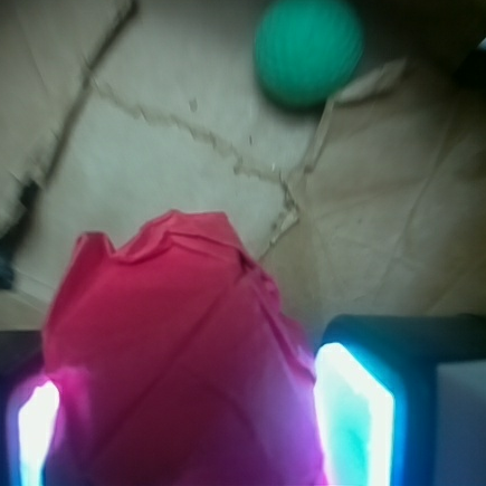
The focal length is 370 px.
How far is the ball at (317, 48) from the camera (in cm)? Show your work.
Real size ≈ 3.8 cm
Edges: (254, 48), (363, 48)
Size in the image = 363 - 254 = 109 px
Depth = focal length · real size / size in the image = 370 · 3.8 / 109 = 12.9 cm
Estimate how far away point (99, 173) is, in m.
0.17
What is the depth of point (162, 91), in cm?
16.2
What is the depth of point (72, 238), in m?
0.17
